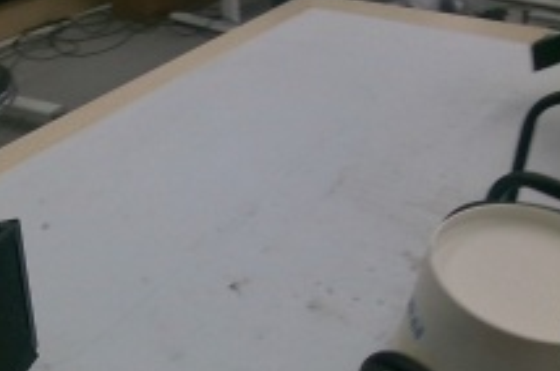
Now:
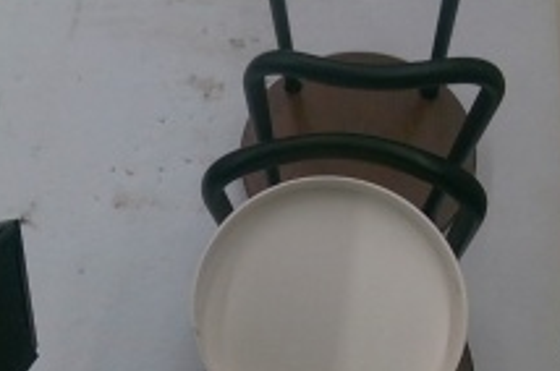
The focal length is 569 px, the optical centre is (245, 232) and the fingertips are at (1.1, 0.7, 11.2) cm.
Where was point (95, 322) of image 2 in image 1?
out of view
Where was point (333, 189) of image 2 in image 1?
[522, 218]
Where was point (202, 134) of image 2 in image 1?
[400, 290]
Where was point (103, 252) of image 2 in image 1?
[283, 332]
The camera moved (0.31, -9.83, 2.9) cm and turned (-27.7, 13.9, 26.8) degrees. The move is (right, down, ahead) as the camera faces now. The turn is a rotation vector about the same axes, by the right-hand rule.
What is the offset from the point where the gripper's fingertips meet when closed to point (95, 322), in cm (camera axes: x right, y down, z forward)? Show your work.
Same point in image 1: out of view, so can't triangulate
Depth ≈ 25.8 cm
Right of the camera = (x − centre x) × depth ÷ focal length = (95 − 245) × 25.8 ÷ 569 = -6.8 cm
Down from the camera = (y − centre y) × depth ÷ focal length = (322 − 232) × 25.8 ÷ 569 = 4.1 cm
From the fingertips = (right, down, depth) − fingertips = (-6.8, 4.1, 25.8) − (1.1, 0.7, 11.2) = (-7.9, 3.4, 14.6) cm
Between the fingers? no
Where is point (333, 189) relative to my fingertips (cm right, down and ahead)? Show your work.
Same point in image 1: (522, 218)
Lens distortion: small
Corrected for the turn = (522, 218) rotated by (27.7, -13.9, -26.8) degrees = (297, -174)
Shift in y = -174 − 189 = -363 px
Pixels from centre = -174 − 232 = -406 px
Depth = (focal length × move down − pixels from centre × move ahead) ÷ shift = (569 × (-9.83) − (-406) × 2.9) ÷ (-363) = (-5593.27 − (-1177.4)) ÷ (-363) = -4415.87 ÷ (-363) = 12.2 cm
Right of the camera = (x − centre x) × depth ÷ focal length = (333 − 245) × 12.2 ÷ 569 = 1.9 cm
Down from the camera = (y − centre y) × depth ÷ focal length = (189 − 232) × 12.2 ÷ 569 = -0.9 cm
From the fingertips = (right, down, depth) − fingertips = (1.9, -0.9, 12.2) − (1.1, 0.7, 11.2) = (0.8, -1.6, 1.0) cm
Between the fingers? maybe
